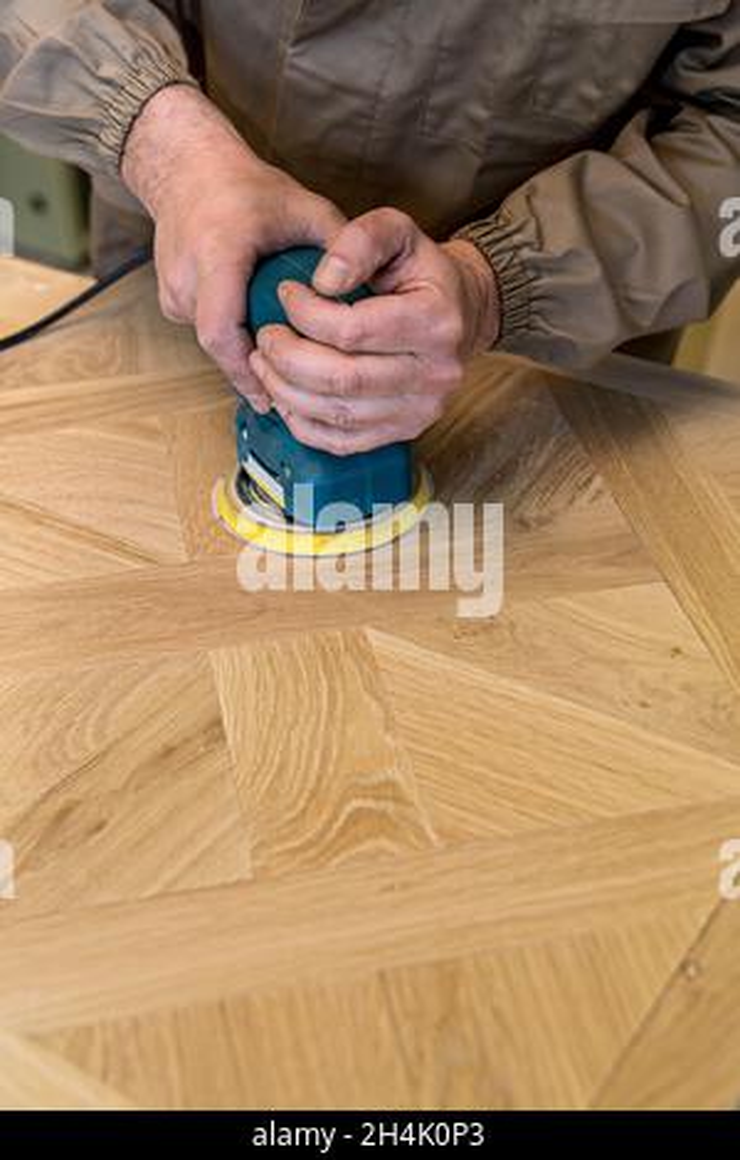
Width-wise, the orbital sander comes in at 11.8 cm.
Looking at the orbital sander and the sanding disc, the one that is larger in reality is the orbital sander.
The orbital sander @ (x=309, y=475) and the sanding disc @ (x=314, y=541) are 4.0 cm apart.
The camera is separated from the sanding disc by 112.6 cm.
